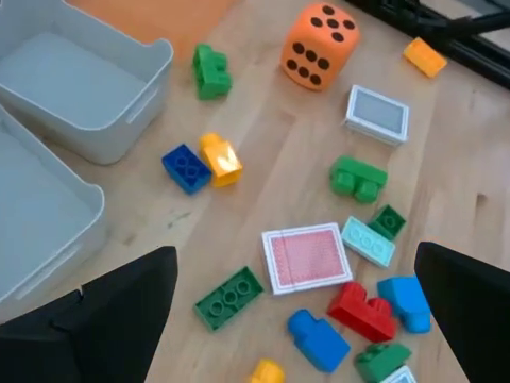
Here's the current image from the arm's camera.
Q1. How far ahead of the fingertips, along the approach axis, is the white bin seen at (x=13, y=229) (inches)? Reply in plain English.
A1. In the gripper's forward direction, the gap from the tips to the white bin seen at (x=13, y=229) measures 7.6 inches.

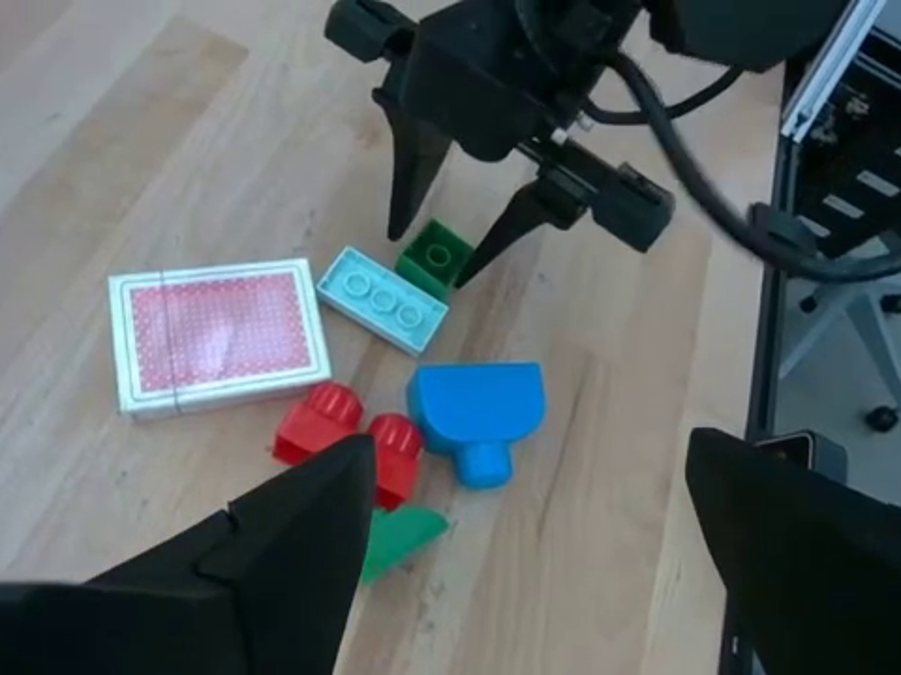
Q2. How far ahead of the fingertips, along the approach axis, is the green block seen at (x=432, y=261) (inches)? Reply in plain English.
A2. In the gripper's forward direction, the gap from the tips to the green block seen at (x=432, y=261) measures 8.9 inches.

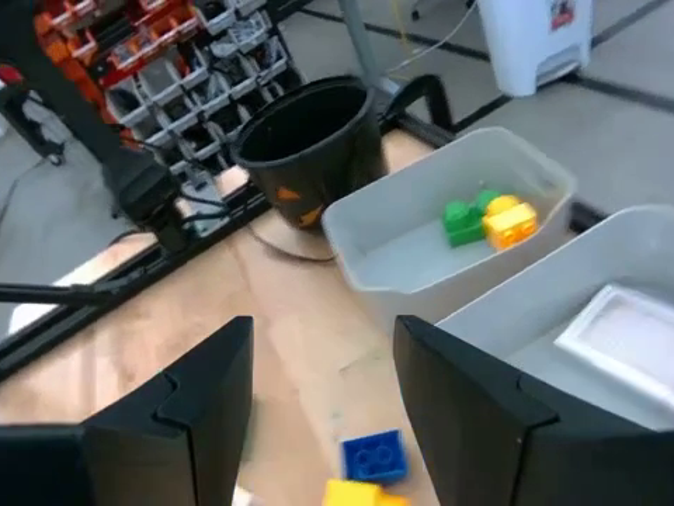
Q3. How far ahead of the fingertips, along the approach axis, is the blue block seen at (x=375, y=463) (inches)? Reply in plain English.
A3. In the gripper's forward direction, the gap from the tips to the blue block seen at (x=375, y=463) measures 6.6 inches.

